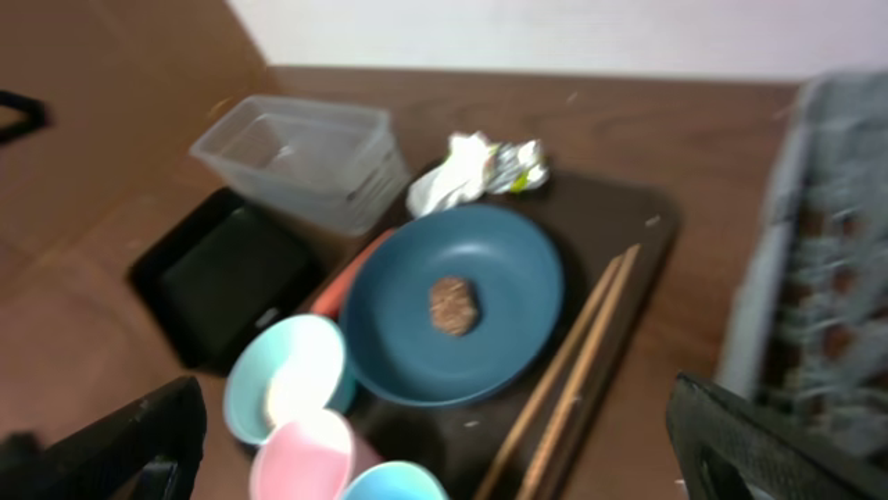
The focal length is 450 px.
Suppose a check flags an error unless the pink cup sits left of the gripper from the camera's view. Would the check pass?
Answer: yes
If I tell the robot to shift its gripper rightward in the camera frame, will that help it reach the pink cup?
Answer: no
